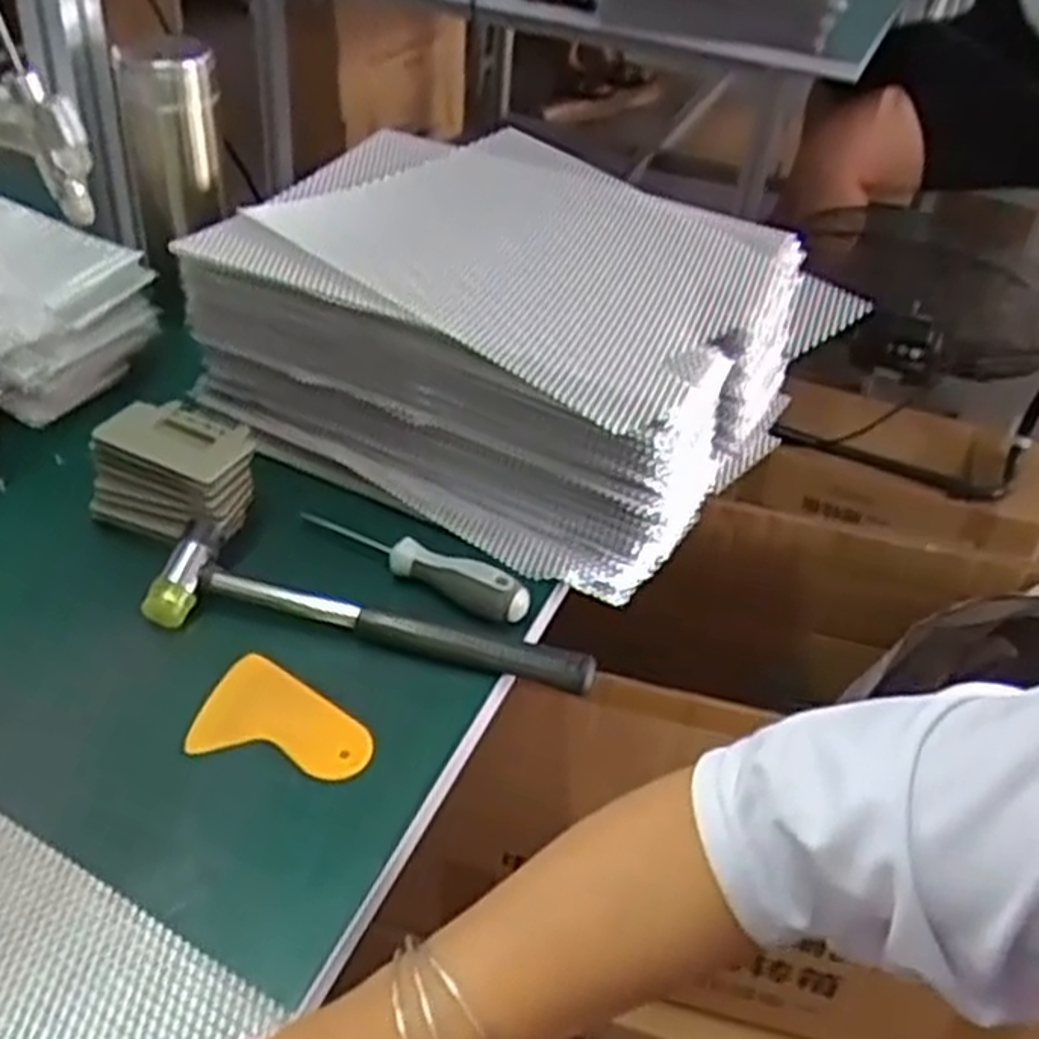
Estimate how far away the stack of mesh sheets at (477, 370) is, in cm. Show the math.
Opposite edges: (237, 210), (762, 459)
Physical size ≈ 39.1 cm
Size in the image = √((762 - 237)² + (459 - 210)²) = 581 px
Focal length ≈ 1060 px
Depth = focal length × physical size / size in the image = 1060 × 39.1 / 581 = 71.3 cm
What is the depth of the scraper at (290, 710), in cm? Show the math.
Opposite edges: (195, 716), (374, 751)
Physical size ≈ 9.4 cm
Size in the image = √((374 - 195)² + (751 - 716)²) = 182 px
Depth = focal length × physical size / size in the image = 1060 × 9.4 / 182 = 54.7 cm
